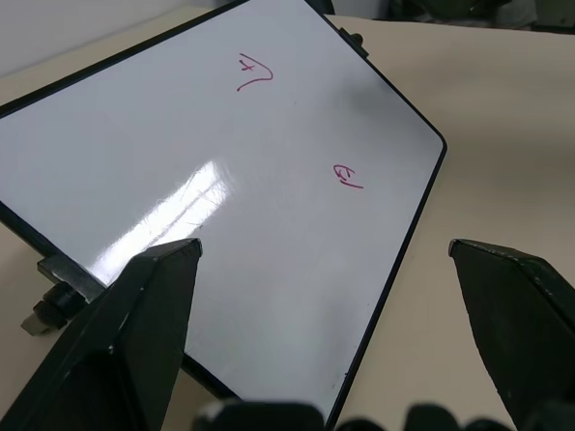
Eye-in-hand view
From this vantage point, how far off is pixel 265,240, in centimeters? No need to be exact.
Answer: around 20 cm
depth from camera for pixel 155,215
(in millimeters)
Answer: around 174 mm
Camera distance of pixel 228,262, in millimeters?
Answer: around 182 mm
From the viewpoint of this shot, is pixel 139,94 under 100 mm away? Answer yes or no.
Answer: no
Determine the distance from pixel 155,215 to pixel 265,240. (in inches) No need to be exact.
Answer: around 2 in
